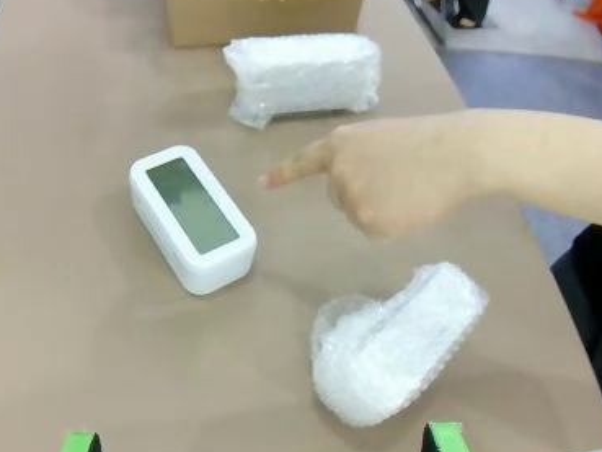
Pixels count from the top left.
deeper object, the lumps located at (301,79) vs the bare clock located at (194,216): the lumps
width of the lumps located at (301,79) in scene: 9cm
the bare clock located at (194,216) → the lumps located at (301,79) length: 21cm
